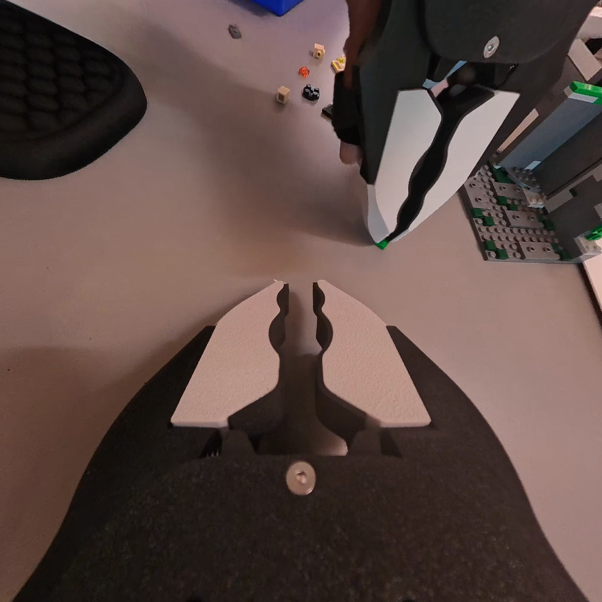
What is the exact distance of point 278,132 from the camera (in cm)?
21.4

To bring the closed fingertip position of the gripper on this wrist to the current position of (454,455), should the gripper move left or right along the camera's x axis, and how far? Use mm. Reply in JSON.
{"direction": "right", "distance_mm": 34}

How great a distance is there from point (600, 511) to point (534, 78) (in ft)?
0.77

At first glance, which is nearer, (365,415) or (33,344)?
(365,415)

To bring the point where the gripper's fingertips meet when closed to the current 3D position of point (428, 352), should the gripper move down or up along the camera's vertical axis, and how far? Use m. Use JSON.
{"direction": "down", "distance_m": 0.042}

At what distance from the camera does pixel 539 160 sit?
0.23m

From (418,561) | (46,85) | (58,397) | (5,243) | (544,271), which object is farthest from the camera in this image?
(544,271)

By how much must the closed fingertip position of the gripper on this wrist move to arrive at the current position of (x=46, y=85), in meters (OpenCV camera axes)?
(-0.164, -0.130, 0.018)

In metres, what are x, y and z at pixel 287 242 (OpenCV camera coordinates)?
(-0.009, -0.041, 0.176)

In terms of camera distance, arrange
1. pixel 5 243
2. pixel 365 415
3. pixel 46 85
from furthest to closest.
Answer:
pixel 46 85, pixel 5 243, pixel 365 415

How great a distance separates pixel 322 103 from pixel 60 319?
0.877 ft

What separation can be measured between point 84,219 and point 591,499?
34.7 cm

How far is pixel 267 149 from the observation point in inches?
8.07

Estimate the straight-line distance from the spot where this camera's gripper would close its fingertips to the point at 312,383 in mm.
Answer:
56

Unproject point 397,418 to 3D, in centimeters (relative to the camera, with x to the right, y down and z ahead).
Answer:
(2.4, 3.0, 6.4)

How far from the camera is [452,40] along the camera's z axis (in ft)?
0.30

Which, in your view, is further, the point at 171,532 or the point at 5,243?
the point at 5,243

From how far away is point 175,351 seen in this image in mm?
138

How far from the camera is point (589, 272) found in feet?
0.70

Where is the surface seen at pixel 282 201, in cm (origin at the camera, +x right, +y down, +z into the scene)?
(-1.3, -7.4, 18.9)

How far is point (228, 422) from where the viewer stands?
63 millimetres

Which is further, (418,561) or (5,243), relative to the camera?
(5,243)

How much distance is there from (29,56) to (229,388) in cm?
26.6

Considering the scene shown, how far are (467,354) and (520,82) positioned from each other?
0.477 ft

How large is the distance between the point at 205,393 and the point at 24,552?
0.12m

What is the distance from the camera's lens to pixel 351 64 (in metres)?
0.11

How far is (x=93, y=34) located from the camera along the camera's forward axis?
0.22 m
